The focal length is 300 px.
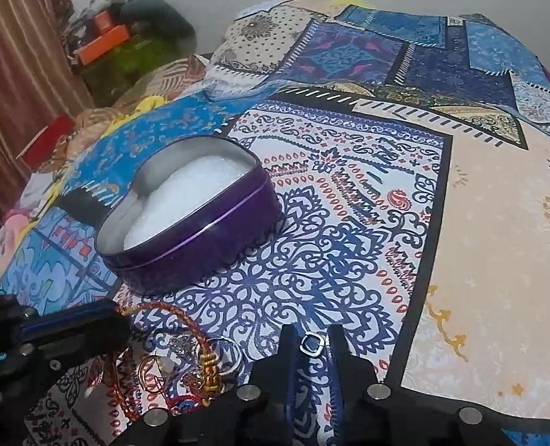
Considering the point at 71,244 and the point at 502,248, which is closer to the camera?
the point at 502,248

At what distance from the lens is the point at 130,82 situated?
1.21 m

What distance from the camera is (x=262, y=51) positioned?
1.678 ft

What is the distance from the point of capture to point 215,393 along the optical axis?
0.344ft

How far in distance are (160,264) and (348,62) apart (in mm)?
461

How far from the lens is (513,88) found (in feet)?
1.18

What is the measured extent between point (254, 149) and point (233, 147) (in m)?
0.05

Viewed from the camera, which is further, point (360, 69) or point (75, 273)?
point (360, 69)

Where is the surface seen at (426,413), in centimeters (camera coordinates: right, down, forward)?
(3.9, 4.9, 5.9)

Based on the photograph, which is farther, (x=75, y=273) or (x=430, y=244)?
(x=75, y=273)

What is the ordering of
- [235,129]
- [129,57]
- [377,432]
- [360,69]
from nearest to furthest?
1. [377,432]
2. [235,129]
3. [360,69]
4. [129,57]

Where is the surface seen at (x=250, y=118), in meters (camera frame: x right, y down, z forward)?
(-0.023, -0.090, 0.246)

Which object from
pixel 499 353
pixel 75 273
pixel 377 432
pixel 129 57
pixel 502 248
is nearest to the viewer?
pixel 377 432

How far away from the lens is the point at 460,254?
0.442 ft

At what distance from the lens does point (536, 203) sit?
14.8 centimetres

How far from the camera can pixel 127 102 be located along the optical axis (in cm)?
102.5

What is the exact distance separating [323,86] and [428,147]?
0.13 metres

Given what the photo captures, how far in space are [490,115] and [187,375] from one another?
323mm

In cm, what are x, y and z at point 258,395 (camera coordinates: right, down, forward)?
(-0.6, 4.7, 7.2)

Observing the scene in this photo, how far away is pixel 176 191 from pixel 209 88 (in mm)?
335

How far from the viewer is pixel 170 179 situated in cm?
18.3

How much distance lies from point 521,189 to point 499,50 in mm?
507

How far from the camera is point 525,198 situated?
5.99 inches
